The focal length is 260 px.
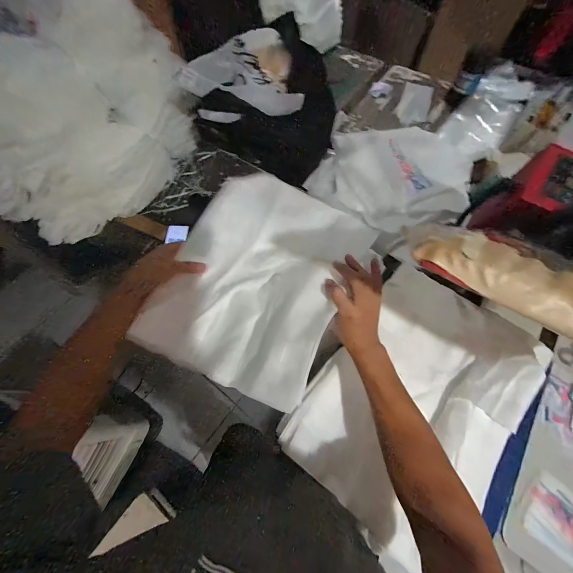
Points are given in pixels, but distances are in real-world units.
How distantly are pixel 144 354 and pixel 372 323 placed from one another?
366 millimetres

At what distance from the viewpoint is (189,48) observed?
0.782 meters

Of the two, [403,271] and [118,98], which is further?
[118,98]

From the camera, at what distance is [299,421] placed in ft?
1.537

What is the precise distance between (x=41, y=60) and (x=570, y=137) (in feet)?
5.215

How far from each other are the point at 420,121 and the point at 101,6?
1.035 m

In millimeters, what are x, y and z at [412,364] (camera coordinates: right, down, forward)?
(250, 154, 522)

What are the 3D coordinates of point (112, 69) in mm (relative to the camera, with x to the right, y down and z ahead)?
(-467, -581, 706)

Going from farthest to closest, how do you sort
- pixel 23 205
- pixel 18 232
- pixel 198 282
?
pixel 18 232
pixel 23 205
pixel 198 282

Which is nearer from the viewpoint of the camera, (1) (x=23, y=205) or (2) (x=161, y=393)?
(2) (x=161, y=393)

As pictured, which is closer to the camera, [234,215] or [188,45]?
[234,215]

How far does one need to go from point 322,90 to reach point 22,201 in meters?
0.889

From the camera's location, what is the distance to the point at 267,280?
479 millimetres

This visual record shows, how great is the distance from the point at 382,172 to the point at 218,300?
2.166 feet

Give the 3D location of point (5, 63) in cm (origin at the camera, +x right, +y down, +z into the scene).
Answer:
(-61.9, -49.1, 58.0)

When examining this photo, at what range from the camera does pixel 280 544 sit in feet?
1.265

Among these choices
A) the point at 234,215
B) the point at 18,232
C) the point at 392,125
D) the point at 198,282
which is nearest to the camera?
the point at 198,282

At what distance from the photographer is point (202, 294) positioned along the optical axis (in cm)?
47.5

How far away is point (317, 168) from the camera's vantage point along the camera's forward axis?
2.780ft

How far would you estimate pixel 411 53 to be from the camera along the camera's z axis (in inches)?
65.55

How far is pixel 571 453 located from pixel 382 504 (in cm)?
49.9

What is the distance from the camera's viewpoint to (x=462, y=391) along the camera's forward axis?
18.78 inches

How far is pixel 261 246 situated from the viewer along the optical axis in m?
0.524
